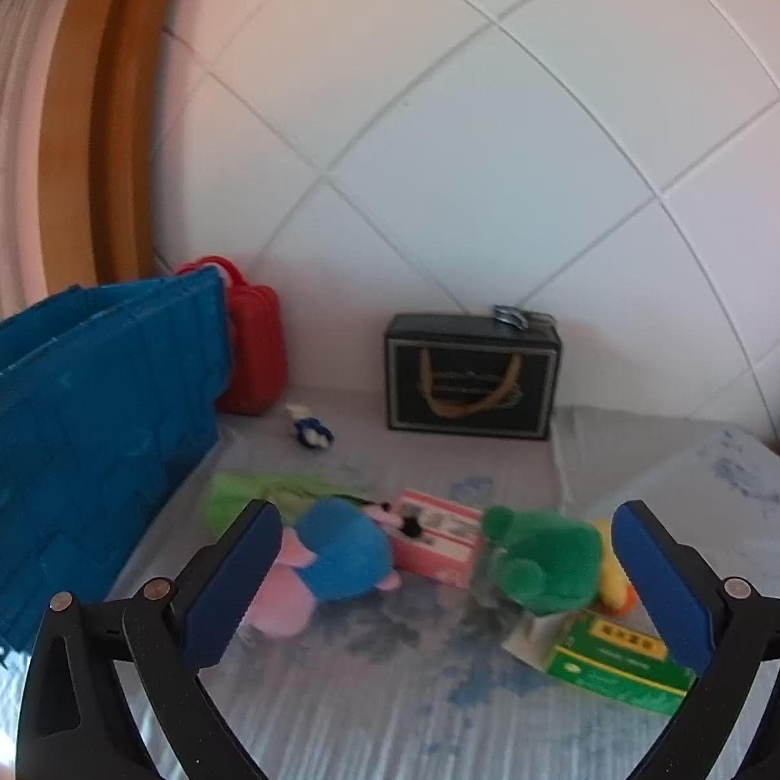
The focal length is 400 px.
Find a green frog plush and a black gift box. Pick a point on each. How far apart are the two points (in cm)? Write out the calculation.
Green frog plush: pixel (543, 556), depth ~ 33.2 cm
Black gift box: pixel (472, 378), depth ~ 61.3 cm
Gap across the image ~ 17.3 cm
Depth gap = 61.3 - 33.2 = 28.1 cm
Distance = sqrt(gap across the image**2 + depth gap**2) = sqrt(17.3**2 + 28.1**2) = 33.0 cm
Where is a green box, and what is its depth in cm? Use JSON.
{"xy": [618, 660], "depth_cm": 26.3}
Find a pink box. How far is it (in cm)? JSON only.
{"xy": [439, 543], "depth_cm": 40.0}
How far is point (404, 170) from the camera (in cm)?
60.2
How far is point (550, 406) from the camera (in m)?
0.625
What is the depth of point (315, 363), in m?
0.782
